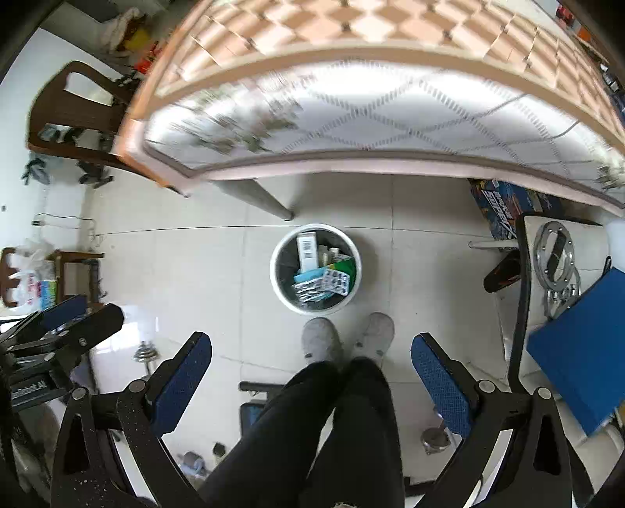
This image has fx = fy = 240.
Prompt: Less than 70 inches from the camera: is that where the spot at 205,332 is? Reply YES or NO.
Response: YES.

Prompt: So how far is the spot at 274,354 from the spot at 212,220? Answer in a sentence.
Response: In the real scene, the spot at 274,354 and the spot at 212,220 are separated by 26.0 inches, point to point.

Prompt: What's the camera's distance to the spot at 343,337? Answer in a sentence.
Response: The camera is separated from the spot at 343,337 by 35.0 inches.

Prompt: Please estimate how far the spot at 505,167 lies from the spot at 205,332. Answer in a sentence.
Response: As the crow flies, the spot at 505,167 to the spot at 205,332 is 46.8 inches.

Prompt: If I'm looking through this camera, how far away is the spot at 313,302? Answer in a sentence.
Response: As far as I can tell, the spot at 313,302 is 27.8 inches from the camera.

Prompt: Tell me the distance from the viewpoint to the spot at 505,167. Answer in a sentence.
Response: The range from the camera to the spot at 505,167 is 8.1 inches.

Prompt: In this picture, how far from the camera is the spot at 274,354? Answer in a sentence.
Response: The distance between the lens and the spot at 274,354 is 37.4 inches.

